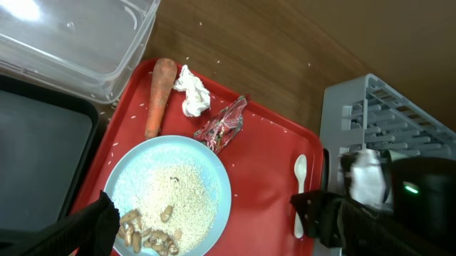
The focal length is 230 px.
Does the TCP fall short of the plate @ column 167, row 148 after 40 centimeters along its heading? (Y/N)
N
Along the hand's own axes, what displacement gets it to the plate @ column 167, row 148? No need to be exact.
9 centimeters left / 11 centimeters down / 23 centimeters forward
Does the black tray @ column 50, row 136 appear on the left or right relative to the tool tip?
Left
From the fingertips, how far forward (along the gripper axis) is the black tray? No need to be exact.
19 centimeters
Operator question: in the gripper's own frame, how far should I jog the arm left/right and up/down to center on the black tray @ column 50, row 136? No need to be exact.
23 centimeters left / 7 centimeters down
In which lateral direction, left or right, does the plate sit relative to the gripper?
Left
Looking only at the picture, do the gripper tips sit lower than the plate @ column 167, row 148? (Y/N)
Y
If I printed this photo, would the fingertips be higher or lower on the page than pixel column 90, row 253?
Higher
